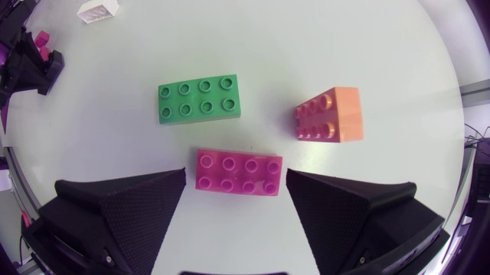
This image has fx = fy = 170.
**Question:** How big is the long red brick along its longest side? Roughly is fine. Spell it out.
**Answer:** sixty-two millimetres

